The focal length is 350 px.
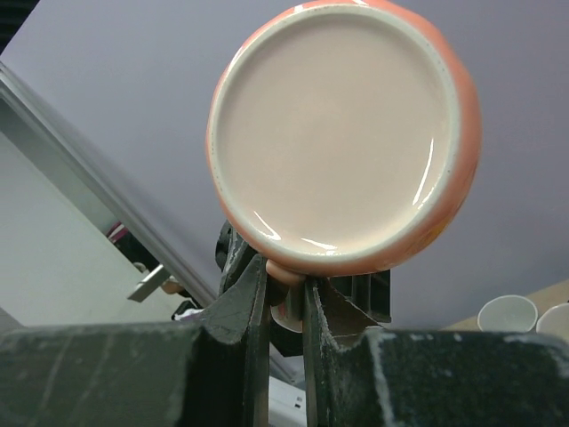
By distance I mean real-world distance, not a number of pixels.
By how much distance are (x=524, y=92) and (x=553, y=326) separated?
35.2cm

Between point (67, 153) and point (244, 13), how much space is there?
0.457 m

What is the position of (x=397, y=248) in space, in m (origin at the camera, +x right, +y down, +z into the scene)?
(0.028, 0.008, 0.091)

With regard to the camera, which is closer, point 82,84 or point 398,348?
point 398,348

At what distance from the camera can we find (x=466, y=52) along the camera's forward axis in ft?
1.757

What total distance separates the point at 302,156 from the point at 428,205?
0.117ft

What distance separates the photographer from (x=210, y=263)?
2.595 feet

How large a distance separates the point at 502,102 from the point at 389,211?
0.591 metres

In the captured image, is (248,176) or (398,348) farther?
(248,176)

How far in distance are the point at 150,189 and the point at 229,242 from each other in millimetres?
489

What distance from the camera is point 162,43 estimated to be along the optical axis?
0.612 metres

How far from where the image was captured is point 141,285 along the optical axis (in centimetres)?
110.2

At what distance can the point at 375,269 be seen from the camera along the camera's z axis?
98 millimetres

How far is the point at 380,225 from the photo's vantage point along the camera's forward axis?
92 mm

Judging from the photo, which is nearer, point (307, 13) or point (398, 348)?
point (398, 348)

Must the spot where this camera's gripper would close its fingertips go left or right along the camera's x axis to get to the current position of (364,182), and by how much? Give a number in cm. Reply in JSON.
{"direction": "right", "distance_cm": 2.1}

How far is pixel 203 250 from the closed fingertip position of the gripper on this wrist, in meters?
0.661

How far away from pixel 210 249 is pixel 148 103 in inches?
12.68

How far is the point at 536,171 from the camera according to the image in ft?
1.942

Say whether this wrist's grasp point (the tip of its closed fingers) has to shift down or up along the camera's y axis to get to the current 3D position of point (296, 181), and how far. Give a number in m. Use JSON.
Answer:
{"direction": "up", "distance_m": 0.028}

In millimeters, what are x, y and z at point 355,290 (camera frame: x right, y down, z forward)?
(37, 42, 206)

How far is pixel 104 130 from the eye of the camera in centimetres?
70.1

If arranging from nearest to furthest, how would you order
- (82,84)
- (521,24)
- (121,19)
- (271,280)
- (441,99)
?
(441,99) < (271,280) < (521,24) < (121,19) < (82,84)

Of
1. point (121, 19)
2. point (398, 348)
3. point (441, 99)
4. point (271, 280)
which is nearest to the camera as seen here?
point (398, 348)

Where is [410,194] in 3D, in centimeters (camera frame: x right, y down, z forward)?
(3.0, -0.6, 9.0)

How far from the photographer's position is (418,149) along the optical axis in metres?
0.089

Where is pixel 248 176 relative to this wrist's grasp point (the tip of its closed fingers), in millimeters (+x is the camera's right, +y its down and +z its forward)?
(-11, -30, -48)
